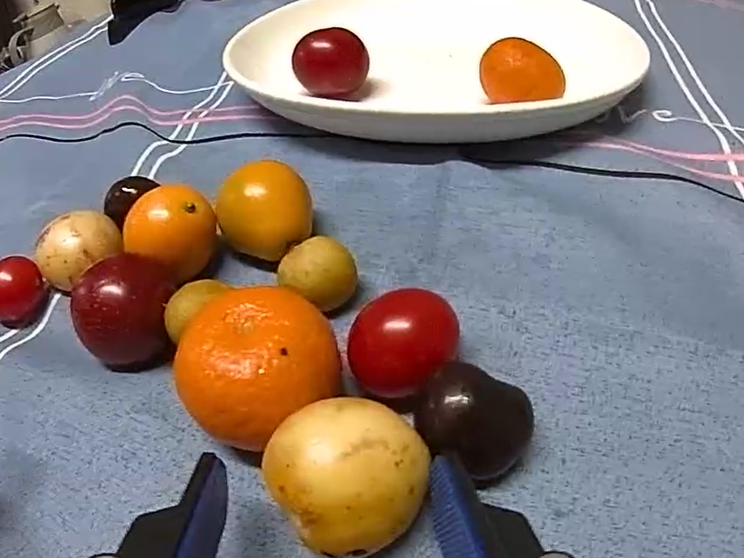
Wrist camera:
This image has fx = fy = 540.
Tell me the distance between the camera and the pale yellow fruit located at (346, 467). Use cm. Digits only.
10.8
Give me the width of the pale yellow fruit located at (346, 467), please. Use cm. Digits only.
3.3
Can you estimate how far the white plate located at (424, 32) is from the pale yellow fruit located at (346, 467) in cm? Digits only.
34.4
